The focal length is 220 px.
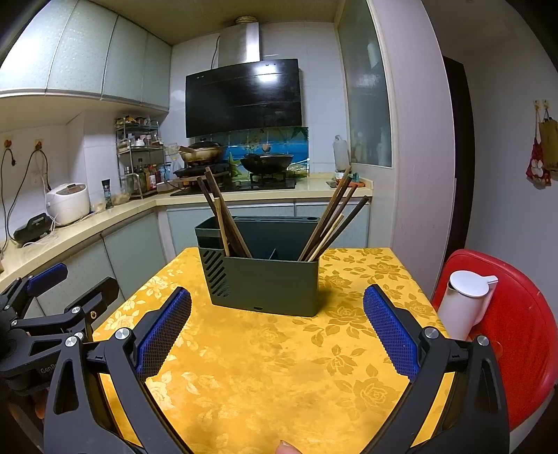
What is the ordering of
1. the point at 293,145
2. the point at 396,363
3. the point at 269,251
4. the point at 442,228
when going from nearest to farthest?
1. the point at 396,363
2. the point at 269,251
3. the point at 442,228
4. the point at 293,145

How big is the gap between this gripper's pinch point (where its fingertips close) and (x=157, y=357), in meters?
0.082

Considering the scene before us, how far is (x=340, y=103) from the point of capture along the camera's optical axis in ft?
4.394

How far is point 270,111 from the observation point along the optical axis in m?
1.296

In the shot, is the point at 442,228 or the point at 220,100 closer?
the point at 442,228

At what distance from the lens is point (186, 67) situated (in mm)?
1304

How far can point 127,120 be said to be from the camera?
1.062 metres

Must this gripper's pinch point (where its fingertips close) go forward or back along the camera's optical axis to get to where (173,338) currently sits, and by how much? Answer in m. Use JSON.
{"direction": "back", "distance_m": 0.043}

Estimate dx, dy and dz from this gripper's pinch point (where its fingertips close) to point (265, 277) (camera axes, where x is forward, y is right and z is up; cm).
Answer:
(21.9, -2.0, -4.3)

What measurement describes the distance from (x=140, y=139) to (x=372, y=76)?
1.506 metres

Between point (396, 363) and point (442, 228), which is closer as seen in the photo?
point (396, 363)

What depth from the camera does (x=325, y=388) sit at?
0.215 metres

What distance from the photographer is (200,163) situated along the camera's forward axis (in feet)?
4.083

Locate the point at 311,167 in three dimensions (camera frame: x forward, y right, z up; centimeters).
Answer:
(151.8, 25.0, 45.4)

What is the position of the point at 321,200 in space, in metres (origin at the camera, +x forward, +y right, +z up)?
(1.030, 0.214, 0.139)

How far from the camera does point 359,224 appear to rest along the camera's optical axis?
104.8cm

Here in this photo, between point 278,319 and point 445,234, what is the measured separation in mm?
851

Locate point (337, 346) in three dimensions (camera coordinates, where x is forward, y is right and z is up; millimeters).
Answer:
(286, 93, -180)

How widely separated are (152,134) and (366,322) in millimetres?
1810

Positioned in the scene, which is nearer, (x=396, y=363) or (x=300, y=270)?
(x=396, y=363)

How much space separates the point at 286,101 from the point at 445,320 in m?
1.449

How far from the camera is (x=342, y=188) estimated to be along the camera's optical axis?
29.1 cm

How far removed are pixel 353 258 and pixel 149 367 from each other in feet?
1.846

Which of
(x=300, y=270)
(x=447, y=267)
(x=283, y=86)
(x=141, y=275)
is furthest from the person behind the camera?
(x=283, y=86)

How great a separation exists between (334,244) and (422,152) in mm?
641

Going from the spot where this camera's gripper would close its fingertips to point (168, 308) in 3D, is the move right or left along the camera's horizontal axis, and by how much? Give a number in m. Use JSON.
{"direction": "left", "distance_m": 0.053}

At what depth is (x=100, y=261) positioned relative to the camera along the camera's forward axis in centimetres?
68.7
